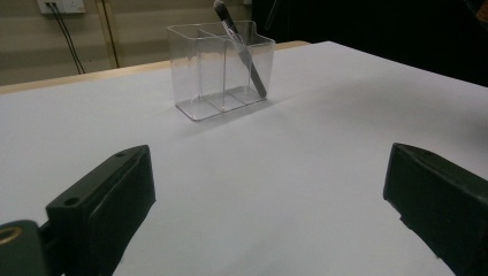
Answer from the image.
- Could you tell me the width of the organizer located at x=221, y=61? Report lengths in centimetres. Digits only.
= 13.2
